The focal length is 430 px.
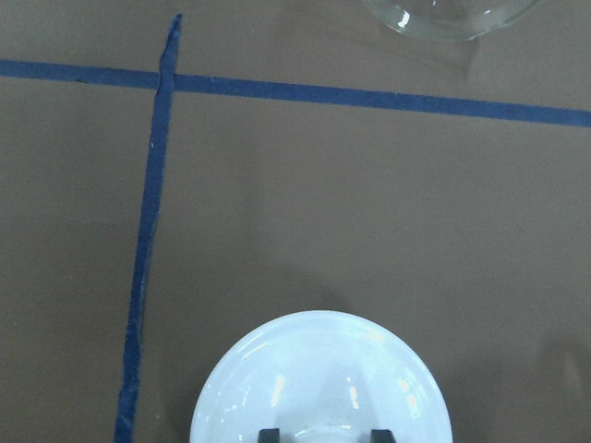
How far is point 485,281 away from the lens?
23.1 centimetres

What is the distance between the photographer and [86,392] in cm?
21.7

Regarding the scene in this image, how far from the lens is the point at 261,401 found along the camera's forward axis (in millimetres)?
198

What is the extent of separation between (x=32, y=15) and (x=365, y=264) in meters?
0.235

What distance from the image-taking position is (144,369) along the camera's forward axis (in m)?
0.219

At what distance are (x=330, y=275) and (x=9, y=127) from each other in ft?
0.634

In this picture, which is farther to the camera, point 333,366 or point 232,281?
point 232,281

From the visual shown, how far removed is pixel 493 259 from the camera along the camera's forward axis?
23.3cm

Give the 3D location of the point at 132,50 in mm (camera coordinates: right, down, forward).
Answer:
(-92, -98, 242)

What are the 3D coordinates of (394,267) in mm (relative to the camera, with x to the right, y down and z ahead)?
(53, 24, 230)

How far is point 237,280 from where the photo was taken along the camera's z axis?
0.227 metres

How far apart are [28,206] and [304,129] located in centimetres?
15.4

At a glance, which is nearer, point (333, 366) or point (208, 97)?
point (333, 366)

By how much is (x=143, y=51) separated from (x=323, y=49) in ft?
0.335

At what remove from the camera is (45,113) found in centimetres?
23.6

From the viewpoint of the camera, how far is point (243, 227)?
231 mm

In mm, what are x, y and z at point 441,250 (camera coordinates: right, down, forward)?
(79, 15, 233)

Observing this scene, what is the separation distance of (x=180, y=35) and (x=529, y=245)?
227 millimetres

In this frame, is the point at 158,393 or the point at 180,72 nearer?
the point at 158,393

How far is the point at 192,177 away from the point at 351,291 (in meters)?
0.105

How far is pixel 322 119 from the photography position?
0.787 feet
